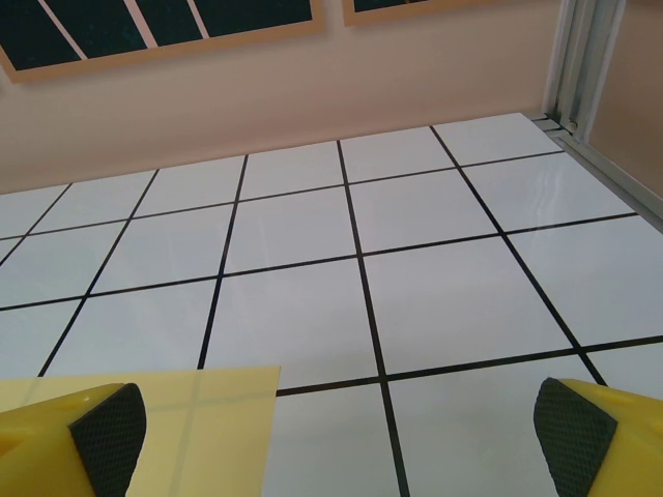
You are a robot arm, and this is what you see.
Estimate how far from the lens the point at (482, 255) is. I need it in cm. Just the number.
27.3
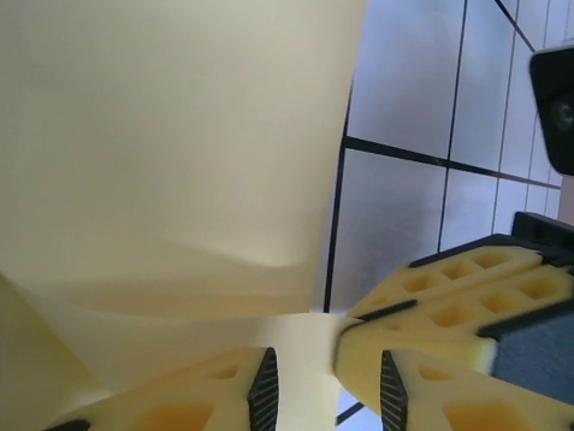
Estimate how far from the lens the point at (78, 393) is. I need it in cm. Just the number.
9.4
